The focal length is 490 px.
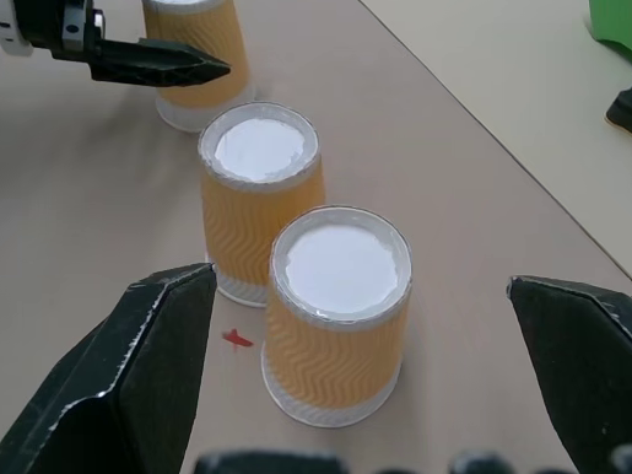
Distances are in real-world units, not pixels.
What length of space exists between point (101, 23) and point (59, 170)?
0.316 ft

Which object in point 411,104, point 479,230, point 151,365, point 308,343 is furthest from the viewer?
point 411,104

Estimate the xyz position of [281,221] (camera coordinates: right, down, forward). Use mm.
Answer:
(-15, -7, 217)

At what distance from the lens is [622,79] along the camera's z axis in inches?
15.58

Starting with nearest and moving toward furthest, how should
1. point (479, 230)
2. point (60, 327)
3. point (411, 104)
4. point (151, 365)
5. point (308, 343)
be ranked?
1. point (151, 365)
2. point (308, 343)
3. point (60, 327)
4. point (479, 230)
5. point (411, 104)

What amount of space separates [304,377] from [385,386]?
4.3 cm

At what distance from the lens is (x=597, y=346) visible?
0.234 feet

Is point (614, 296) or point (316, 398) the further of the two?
point (316, 398)

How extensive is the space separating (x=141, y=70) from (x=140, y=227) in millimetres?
88

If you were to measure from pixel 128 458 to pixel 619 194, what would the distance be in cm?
34.2

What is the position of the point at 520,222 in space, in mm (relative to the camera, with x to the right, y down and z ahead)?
(127, -9, 296)

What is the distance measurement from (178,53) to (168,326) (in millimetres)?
244

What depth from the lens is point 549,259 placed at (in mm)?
280

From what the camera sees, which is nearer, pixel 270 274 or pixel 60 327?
pixel 270 274

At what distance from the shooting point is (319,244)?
18.3 cm

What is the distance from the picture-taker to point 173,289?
78 mm

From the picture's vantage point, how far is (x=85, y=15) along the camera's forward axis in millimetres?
254

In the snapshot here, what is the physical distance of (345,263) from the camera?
0.178 meters

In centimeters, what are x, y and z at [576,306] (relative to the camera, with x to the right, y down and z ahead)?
(4.2, 1.1, 7.7)

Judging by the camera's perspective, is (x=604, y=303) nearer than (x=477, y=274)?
Yes

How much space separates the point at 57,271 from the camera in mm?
264

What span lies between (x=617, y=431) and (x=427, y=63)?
1.244ft

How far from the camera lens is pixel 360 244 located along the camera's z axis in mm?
183
